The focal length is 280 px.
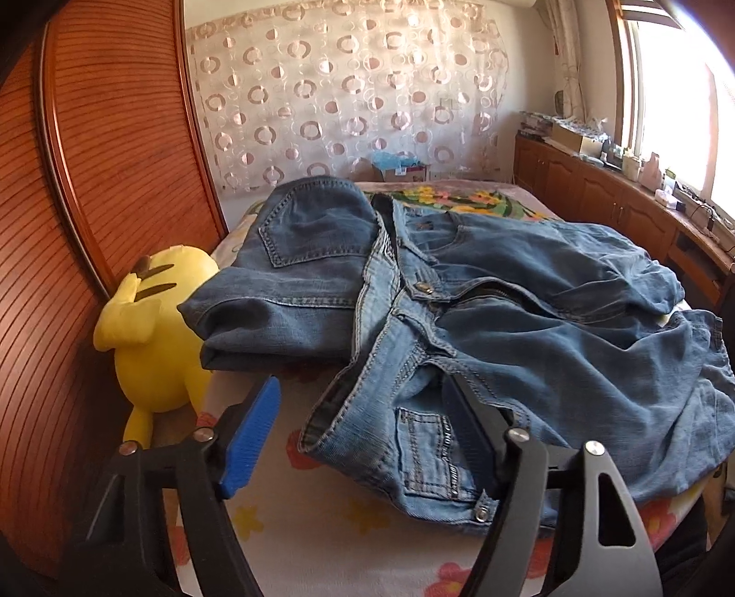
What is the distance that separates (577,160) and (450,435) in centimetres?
179.1

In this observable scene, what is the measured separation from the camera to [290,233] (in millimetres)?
291

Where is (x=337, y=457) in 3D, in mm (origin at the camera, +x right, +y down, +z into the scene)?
(-10, 62, 109)

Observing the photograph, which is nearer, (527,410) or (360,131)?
(527,410)

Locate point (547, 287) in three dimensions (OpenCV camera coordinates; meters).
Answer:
(0.183, -0.022, 0.237)

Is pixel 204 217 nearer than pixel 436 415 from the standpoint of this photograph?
No

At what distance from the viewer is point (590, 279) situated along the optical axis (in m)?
0.227

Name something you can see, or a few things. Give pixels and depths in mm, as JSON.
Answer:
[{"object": "white bedsheet", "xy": [322, 528], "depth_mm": 129}, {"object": "jeans", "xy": [528, 322], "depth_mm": 203}, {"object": "bright yellow plush toy", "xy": [152, 340], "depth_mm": 330}]

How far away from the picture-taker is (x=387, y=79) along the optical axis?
1364mm

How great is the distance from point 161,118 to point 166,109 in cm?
5.6

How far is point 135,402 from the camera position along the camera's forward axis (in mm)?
344

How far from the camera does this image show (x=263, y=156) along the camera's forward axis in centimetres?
163.1

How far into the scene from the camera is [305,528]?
0.128m

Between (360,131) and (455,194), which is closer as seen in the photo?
(455,194)

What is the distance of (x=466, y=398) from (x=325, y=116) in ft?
6.280

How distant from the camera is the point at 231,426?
7.8 cm

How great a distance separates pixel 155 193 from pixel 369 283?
0.792 meters

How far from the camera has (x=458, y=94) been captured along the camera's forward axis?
4.618ft
